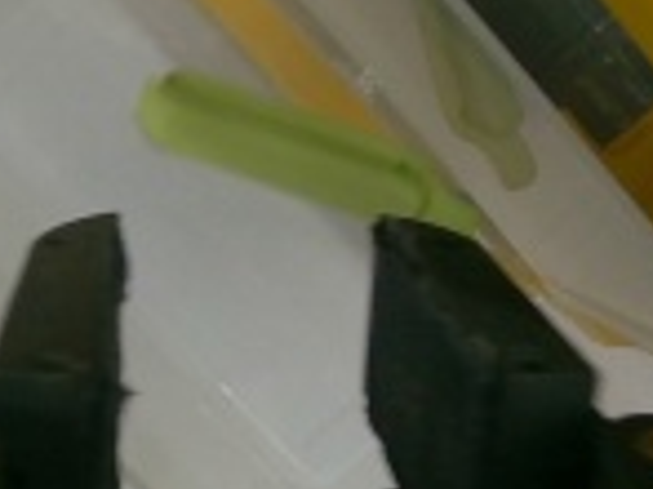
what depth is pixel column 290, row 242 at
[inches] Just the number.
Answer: 12.5
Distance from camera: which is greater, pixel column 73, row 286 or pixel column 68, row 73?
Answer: pixel column 68, row 73
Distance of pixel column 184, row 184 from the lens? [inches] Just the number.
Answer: 12.1
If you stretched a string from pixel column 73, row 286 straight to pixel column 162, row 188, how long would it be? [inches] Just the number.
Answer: 8.6
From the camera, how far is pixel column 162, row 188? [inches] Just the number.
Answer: 12.1
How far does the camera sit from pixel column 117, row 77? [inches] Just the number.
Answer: 11.8
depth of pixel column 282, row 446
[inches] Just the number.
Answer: 12.9
